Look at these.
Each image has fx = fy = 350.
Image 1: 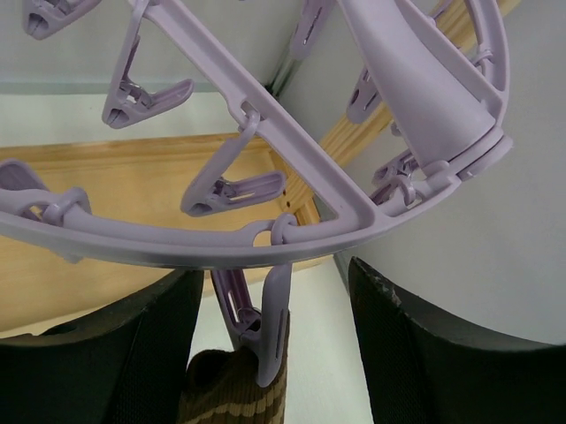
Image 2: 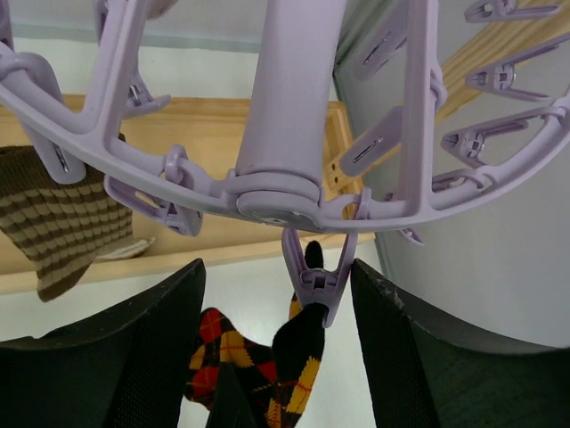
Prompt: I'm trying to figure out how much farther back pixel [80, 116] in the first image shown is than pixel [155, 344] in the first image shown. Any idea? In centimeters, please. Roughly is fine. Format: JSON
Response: {"result_cm": 44}

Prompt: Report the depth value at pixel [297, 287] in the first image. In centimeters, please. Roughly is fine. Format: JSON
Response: {"result_cm": 56}

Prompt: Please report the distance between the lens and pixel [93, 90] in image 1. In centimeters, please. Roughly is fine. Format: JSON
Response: {"result_cm": 56}

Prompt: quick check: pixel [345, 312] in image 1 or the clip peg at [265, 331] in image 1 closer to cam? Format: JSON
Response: {"result": "clip peg at [265, 331] in image 1"}

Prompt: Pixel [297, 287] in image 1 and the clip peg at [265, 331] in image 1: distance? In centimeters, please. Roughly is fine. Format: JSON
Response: {"result_cm": 45}

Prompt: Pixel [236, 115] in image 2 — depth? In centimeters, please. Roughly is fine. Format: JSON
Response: {"result_cm": 54}

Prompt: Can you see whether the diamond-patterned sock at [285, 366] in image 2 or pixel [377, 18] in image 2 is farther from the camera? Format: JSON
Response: {"result": "pixel [377, 18] in image 2"}

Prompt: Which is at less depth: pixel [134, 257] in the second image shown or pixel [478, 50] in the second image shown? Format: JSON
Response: {"result": "pixel [478, 50] in the second image shown"}

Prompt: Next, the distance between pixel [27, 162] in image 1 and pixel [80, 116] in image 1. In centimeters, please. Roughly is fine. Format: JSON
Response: {"result_cm": 12}

